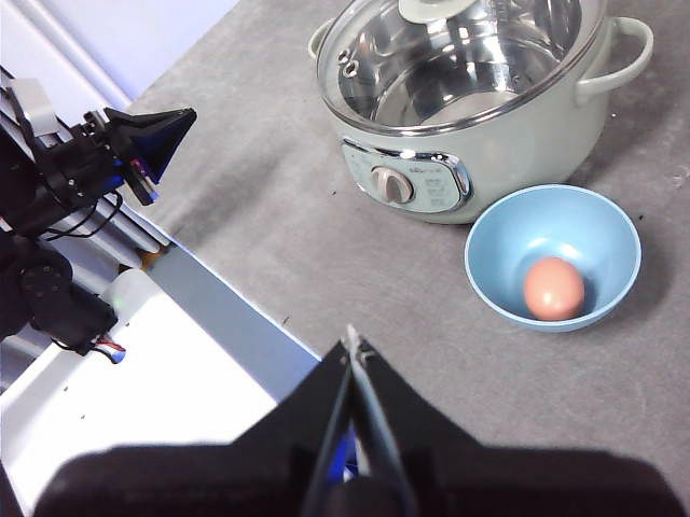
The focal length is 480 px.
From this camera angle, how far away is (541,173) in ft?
1.295

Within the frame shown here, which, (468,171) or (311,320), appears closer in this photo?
(468,171)

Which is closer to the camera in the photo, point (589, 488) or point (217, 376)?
point (589, 488)

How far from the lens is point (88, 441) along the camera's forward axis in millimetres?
501

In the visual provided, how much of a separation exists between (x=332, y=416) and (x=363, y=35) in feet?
1.443

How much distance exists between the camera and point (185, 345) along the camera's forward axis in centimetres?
51.8

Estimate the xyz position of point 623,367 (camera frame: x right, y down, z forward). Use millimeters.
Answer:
(195, 80, 352)

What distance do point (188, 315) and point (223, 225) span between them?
11.5cm

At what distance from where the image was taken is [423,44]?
0.479 metres

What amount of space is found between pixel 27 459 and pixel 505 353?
504 millimetres

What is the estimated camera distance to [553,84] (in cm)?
33.7

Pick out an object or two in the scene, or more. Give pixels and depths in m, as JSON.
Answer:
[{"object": "plate", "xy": [507, 231], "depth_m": 0.404}, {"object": "egg", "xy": [555, 287], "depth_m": 0.361}, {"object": "steamer", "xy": [507, 151], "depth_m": 0.363}]

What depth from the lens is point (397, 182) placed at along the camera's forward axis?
397 mm

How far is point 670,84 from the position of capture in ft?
1.510

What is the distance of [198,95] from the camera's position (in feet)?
2.485

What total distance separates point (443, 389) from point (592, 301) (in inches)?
5.21

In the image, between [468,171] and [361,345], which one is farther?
[468,171]

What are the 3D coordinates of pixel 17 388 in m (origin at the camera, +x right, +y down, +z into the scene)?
(-0.393, 0.154, 0.570)
